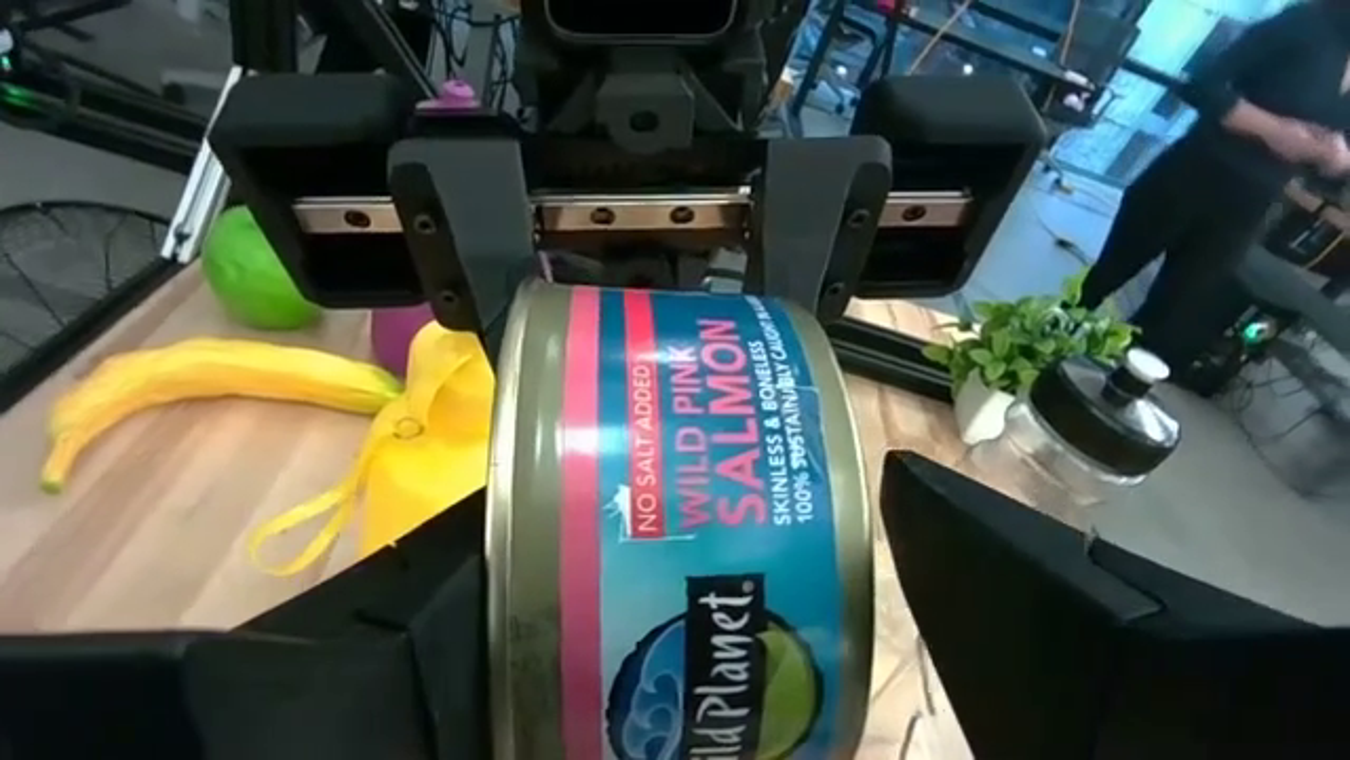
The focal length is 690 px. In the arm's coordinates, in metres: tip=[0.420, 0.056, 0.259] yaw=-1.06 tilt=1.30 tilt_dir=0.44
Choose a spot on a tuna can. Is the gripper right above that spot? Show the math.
Tuna can: pixel (682, 516)
Spot straight below the gripper: (739, 492)
Gap right in the image ≈ -0.013 m
Gap up in the image ≈ -0.019 m
Image right, in the arm's axes = (cos(yaw), sin(yaw)) = (cos(-1.06), sin(-1.06)) = (0.489, -0.872)
Image up, in the arm's axes = (-sin(yaw), cos(yaw)) = (0.872, 0.489)
Move = gap right × image right + gap up × image up = -0.013 × (0.489, -0.872) + (-0.019) × (0.872, 0.489) = (-0.023, 0.002) m
New position = tip + move = (0.420, 0.056) + (-0.023, 0.002) = (0.397, 0.058) m
Length of the move = √((-0.023)² + 0.002²) = 0.023 m
Lined up (within 0.02 m)? 0.023 ≥ 0.02, so no
